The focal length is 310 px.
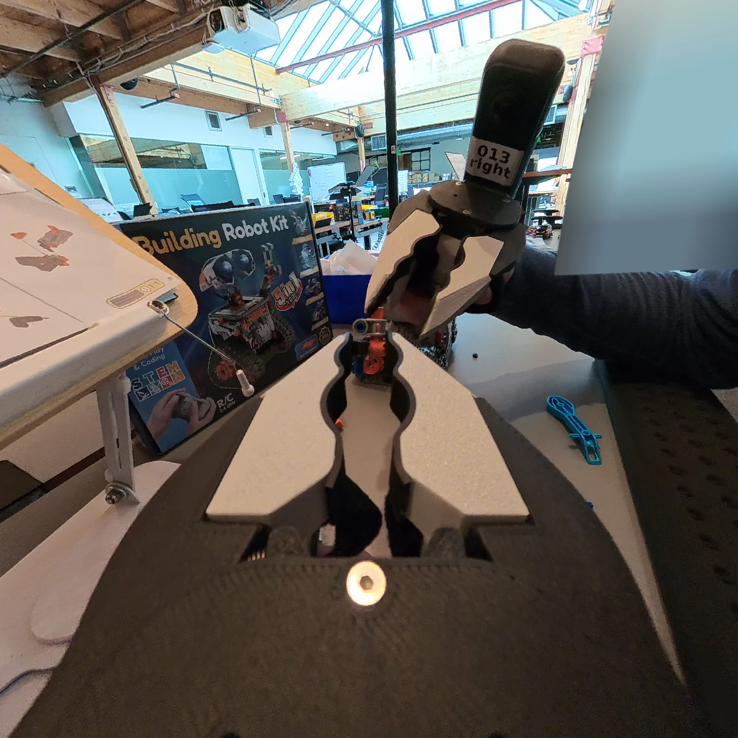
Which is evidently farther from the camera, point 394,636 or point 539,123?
point 539,123

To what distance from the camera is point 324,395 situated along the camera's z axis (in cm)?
9.6

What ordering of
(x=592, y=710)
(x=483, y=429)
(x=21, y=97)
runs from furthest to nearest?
1. (x=21, y=97)
2. (x=483, y=429)
3. (x=592, y=710)

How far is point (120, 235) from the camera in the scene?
0.259m

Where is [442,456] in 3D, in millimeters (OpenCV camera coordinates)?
(18, 21, 75)

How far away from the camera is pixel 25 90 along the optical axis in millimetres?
4775

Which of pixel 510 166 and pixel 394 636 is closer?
pixel 394 636

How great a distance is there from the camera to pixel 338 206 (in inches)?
121.20

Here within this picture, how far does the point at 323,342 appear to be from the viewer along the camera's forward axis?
53.8 centimetres

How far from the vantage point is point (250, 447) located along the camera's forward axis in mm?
78

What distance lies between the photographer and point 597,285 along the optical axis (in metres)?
0.317

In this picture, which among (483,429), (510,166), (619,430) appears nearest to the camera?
(483,429)

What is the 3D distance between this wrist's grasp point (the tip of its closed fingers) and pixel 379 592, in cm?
11.5

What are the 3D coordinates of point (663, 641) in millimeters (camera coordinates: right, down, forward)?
(167, 155, 176)

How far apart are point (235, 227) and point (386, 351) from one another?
0.329 metres

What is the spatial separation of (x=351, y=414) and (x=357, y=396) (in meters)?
0.039

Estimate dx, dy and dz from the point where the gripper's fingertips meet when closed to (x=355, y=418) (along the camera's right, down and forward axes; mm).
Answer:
(-16, 74, 219)

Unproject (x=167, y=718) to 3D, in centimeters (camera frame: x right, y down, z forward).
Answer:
(-2.4, 4.2, 3.7)

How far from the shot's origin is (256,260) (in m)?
0.395

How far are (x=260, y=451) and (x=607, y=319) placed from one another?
0.379 metres

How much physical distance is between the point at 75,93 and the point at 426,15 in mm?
5540

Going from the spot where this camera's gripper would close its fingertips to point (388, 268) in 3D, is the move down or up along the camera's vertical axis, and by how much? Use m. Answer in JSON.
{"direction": "up", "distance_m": 0.048}

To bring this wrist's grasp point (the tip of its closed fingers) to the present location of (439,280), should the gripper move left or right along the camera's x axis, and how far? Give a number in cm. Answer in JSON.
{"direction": "right", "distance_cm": 5.8}

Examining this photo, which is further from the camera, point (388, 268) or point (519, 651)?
point (388, 268)

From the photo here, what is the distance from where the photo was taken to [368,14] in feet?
15.882

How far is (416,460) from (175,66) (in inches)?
290.44

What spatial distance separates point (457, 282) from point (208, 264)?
0.286m
